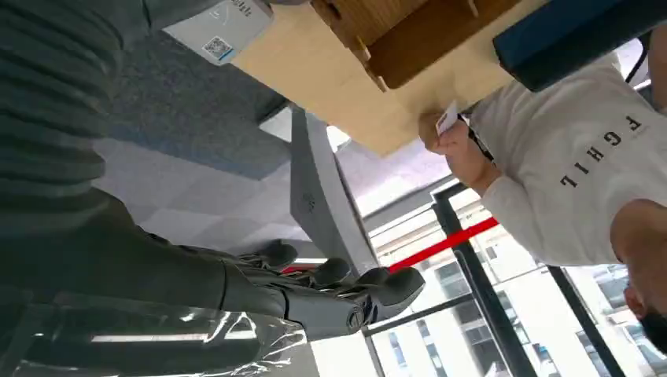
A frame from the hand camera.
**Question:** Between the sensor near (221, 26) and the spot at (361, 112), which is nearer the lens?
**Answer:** The sensor near (221, 26)

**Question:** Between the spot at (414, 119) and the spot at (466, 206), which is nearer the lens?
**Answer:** The spot at (414, 119)

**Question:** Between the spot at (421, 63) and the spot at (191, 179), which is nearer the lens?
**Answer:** The spot at (421, 63)

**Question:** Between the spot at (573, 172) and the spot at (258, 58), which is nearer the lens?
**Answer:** The spot at (258, 58)

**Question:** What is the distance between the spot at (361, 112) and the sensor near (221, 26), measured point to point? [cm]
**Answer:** 31 centimeters

